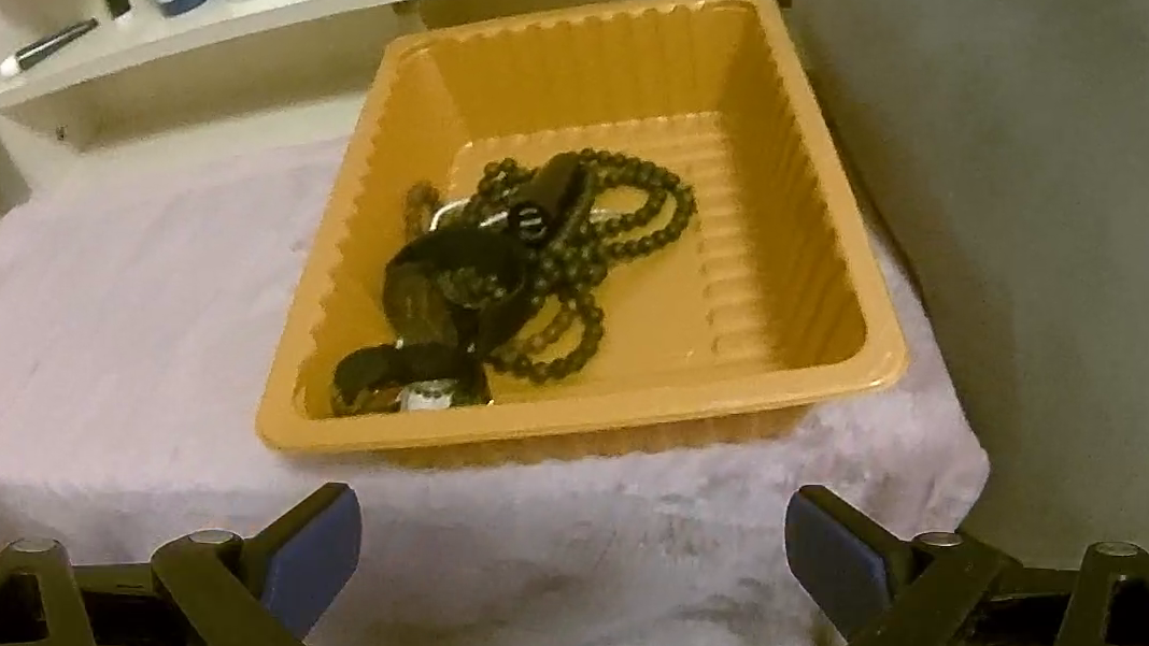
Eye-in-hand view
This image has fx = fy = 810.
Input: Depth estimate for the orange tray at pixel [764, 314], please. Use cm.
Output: about 33.9 centimetres
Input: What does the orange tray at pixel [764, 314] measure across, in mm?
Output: about 215 millimetres
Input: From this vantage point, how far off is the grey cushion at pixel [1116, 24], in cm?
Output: about 21.2 centimetres
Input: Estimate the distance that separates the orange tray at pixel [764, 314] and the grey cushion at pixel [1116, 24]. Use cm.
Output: about 18.8 centimetres
